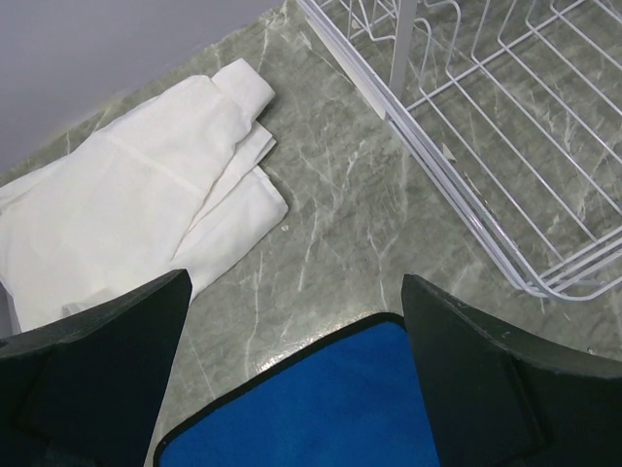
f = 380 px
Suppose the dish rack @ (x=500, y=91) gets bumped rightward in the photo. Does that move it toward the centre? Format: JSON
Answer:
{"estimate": "no"}
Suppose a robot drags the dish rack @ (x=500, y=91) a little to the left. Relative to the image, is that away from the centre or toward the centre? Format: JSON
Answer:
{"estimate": "toward the centre"}
